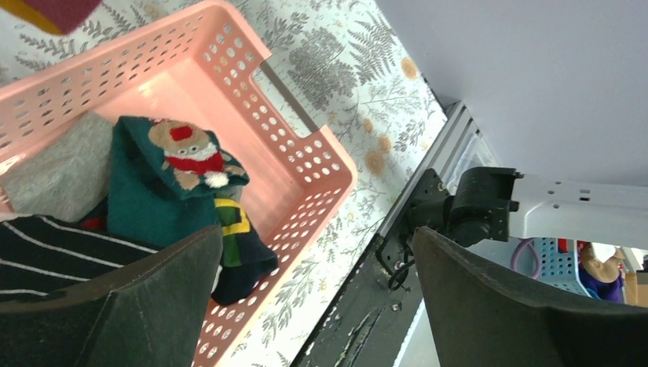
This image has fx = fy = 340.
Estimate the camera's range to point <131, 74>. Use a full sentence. By my estimate, point <131, 74> is 281 mm from the camera.
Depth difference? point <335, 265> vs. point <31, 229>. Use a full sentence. The camera's distance to point <335, 265> is greater than its distance to point <31, 229> by 191 mm.
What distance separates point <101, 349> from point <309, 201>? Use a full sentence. Taking depth into account, point <101, 349> and point <309, 201> are 296 mm apart.
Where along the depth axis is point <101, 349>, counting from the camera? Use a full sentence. Measured from the camera, point <101, 349> is 67 mm away.
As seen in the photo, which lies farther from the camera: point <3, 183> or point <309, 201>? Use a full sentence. Comparing how far point <3, 183> and point <309, 201> are from the camera, the farther is point <309, 201>.
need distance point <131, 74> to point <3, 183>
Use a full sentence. The distance separating point <131, 74> and point <3, 183> is roughly 121 mm.
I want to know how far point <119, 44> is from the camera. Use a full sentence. The estimated depth of point <119, 44> from the camera is 229 mm.
